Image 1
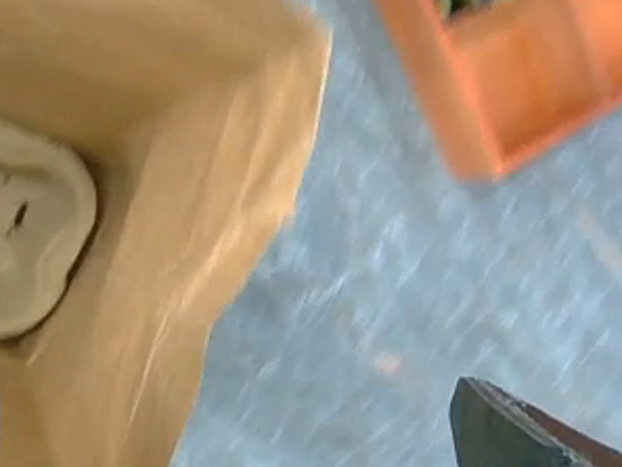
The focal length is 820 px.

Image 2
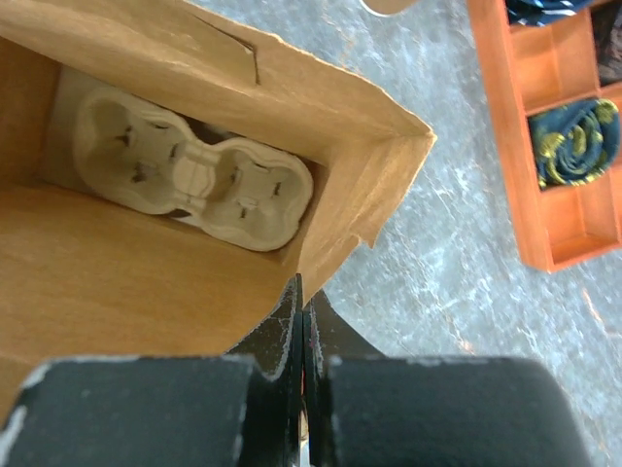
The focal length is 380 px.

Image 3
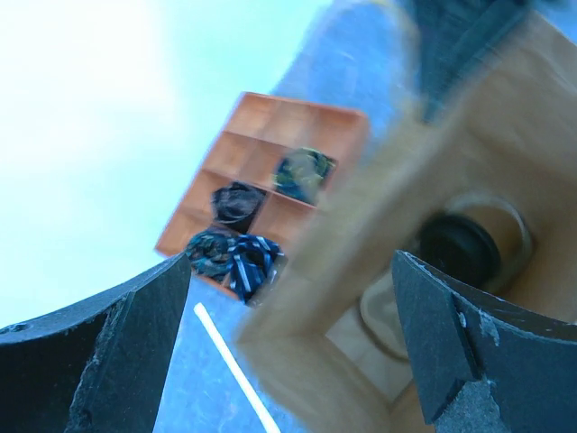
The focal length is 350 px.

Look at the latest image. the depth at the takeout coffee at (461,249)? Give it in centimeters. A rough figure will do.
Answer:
36 centimeters
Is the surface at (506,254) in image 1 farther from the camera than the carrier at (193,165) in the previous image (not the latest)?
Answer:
Yes
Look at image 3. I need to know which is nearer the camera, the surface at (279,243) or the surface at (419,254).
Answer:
The surface at (419,254)
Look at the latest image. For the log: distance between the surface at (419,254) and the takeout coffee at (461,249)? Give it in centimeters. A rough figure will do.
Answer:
5 centimeters
